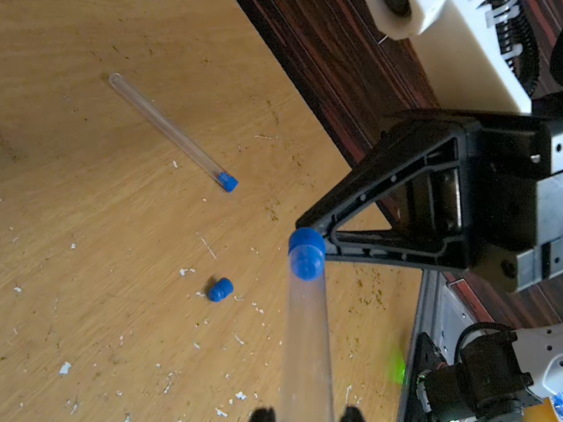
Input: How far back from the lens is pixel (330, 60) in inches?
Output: About 27.7 inches from the camera.
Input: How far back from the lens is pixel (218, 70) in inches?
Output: About 21.9 inches from the camera.
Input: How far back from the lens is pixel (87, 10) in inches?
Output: About 16.7 inches from the camera.
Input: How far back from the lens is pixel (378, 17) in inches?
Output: About 6.6 inches from the camera.
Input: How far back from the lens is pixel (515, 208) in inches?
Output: About 6.6 inches from the camera.
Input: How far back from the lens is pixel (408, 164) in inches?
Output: About 6.6 inches from the camera.
